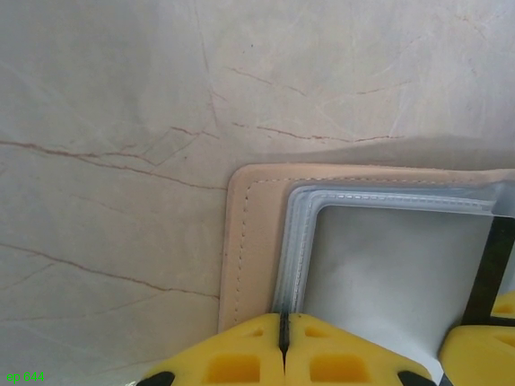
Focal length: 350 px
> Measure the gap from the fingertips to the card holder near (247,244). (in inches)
Around 1.2 inches.
